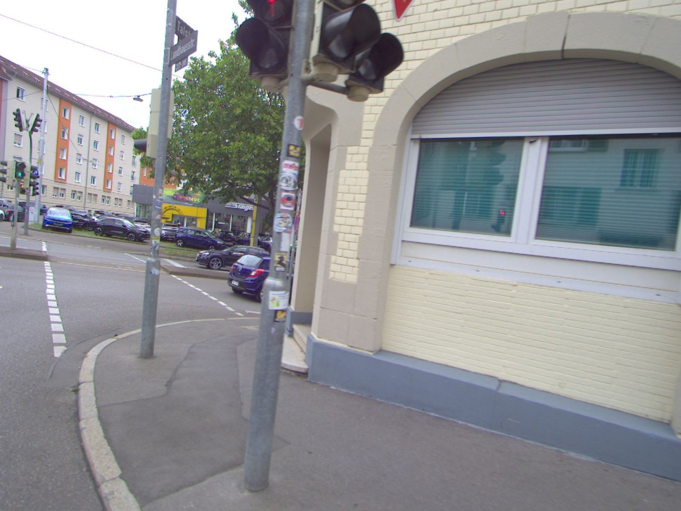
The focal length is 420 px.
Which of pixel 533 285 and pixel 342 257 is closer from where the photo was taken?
pixel 533 285

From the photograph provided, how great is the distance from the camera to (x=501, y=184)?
386cm

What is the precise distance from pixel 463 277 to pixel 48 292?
9.16m

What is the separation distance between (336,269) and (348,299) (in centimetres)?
33

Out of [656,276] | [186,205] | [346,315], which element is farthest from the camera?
[186,205]

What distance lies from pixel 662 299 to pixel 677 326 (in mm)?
199

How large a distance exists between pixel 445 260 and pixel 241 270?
9.95m

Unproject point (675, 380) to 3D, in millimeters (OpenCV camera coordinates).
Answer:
(2452, 885, 3216)

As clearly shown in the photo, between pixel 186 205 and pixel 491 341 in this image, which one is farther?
pixel 186 205

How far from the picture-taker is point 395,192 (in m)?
4.14

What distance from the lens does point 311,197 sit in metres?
5.66

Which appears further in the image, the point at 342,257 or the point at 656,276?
the point at 342,257

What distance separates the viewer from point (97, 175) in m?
66.3

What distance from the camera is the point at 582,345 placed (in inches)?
138

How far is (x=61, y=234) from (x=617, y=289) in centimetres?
3208

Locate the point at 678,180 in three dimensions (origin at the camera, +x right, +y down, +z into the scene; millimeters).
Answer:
(2500, -534, 3295)

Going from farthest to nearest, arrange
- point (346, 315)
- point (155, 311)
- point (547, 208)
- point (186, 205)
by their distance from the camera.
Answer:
point (186, 205) > point (155, 311) > point (346, 315) > point (547, 208)

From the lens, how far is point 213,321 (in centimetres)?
913

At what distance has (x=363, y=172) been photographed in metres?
4.21

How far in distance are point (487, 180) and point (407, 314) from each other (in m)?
1.41

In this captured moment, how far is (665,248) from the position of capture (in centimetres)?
331

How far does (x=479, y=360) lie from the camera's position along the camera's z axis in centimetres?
384

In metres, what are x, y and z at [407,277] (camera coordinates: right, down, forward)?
(0.65, 0.21, 4.20)
